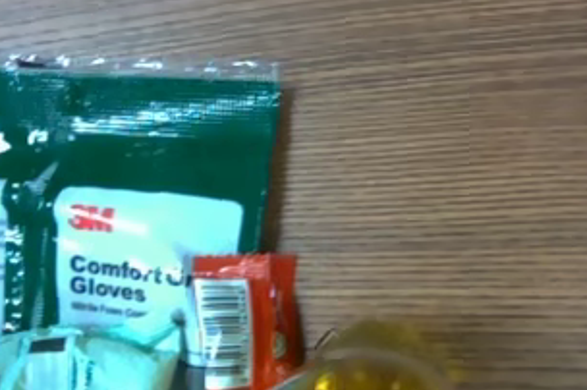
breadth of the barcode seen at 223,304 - 1.4 centimeters
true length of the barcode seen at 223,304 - 3.2 centimeters
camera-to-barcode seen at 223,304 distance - 18.8 centimeters
